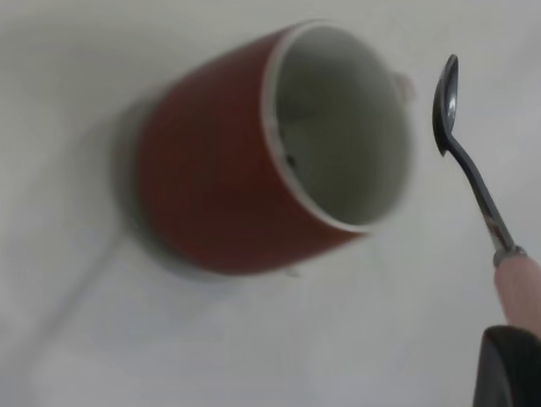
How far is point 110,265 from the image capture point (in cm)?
28.6

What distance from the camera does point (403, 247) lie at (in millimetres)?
406

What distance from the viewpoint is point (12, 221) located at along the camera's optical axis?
26.5cm

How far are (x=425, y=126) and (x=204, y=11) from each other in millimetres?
167

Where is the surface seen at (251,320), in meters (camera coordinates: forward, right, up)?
(0.326, -0.009, -0.054)

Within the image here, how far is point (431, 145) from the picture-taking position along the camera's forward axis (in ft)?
1.452

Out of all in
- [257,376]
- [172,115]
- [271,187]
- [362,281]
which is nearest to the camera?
[271,187]

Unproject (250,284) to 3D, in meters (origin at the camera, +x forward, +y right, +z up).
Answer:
(0.329, -0.009, -0.038)

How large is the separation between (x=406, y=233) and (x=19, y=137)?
0.225 metres

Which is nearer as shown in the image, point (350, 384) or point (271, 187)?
point (271, 187)

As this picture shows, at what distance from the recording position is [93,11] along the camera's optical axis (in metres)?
0.308

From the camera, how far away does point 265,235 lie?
0.848 feet

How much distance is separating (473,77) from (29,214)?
0.332 meters

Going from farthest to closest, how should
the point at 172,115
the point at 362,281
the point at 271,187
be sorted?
1. the point at 362,281
2. the point at 172,115
3. the point at 271,187

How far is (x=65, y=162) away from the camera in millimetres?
283

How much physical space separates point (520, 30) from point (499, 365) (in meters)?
0.498

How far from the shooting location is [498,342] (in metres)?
0.116

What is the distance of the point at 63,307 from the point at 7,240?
0.032 meters

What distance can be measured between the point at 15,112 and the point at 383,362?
0.729ft

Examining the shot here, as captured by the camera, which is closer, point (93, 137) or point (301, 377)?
point (93, 137)

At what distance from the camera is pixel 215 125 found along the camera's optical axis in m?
0.250

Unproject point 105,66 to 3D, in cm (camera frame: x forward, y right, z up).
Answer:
(30.5, -7.0, 5.8)

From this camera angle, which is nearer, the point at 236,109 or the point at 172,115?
the point at 236,109
